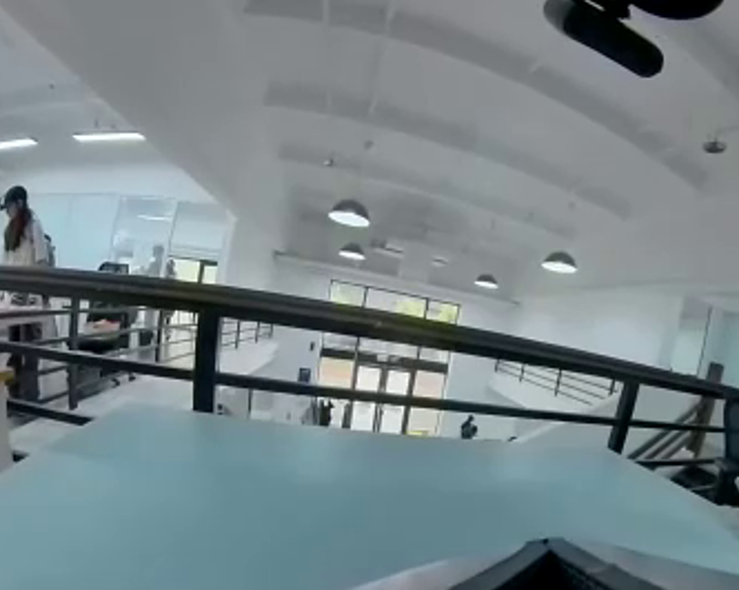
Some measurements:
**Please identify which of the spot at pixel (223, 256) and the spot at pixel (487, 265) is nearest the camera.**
The spot at pixel (223, 256).

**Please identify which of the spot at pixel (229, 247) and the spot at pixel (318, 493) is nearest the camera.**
The spot at pixel (318, 493).

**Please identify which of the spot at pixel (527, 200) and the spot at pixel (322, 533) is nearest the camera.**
The spot at pixel (322, 533).

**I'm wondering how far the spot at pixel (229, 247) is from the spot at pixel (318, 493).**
533 cm.

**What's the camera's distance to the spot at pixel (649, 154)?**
310 cm.

